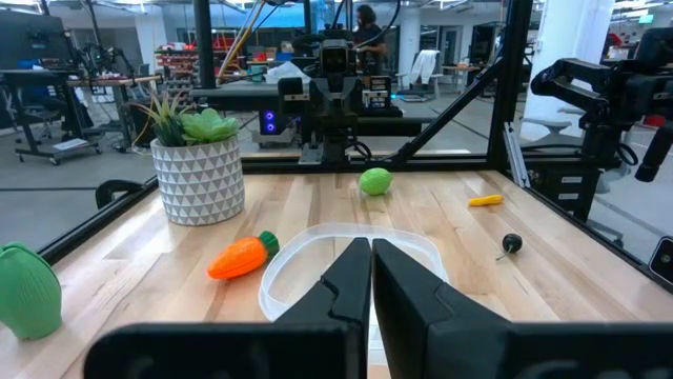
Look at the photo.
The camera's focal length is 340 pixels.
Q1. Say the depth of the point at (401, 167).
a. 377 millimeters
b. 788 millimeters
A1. b

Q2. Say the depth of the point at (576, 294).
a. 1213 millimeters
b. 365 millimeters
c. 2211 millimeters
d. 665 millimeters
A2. b

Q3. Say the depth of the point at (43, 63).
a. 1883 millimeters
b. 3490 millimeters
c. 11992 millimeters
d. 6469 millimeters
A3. b

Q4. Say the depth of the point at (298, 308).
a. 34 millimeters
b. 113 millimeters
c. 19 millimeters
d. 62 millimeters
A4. d

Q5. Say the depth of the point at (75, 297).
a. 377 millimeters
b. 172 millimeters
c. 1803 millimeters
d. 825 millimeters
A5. a

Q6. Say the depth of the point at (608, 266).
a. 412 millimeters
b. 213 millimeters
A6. a

